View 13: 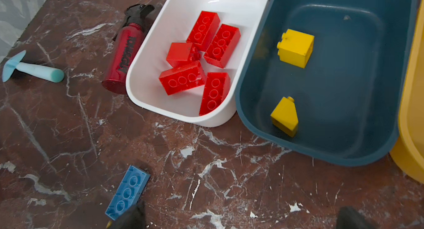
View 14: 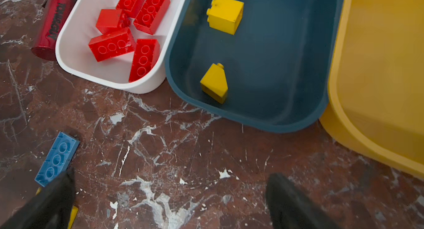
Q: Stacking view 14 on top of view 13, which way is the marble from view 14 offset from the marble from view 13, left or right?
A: Left.
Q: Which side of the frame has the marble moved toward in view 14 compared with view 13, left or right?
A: Left.
